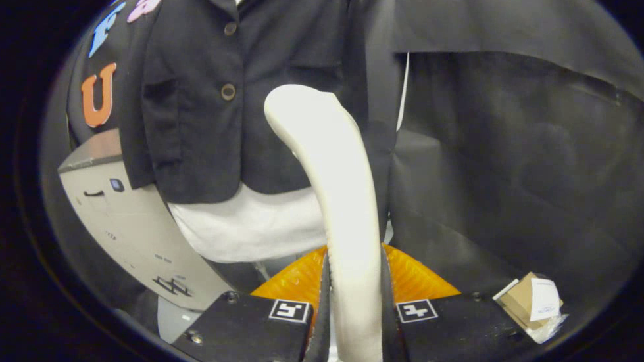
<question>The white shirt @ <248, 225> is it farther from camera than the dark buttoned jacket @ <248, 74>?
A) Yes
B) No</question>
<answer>A)</answer>
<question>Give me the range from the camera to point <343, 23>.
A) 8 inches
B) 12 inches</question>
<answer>B)</answer>
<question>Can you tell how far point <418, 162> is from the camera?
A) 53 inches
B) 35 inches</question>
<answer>B)</answer>
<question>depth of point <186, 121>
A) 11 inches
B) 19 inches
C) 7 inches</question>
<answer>A)</answer>
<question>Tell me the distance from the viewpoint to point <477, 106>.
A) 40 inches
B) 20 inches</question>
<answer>B)</answer>
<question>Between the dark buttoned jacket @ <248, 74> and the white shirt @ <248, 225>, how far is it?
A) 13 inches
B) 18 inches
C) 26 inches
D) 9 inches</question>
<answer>A)</answer>
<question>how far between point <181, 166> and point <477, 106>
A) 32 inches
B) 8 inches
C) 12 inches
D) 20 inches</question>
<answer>A)</answer>
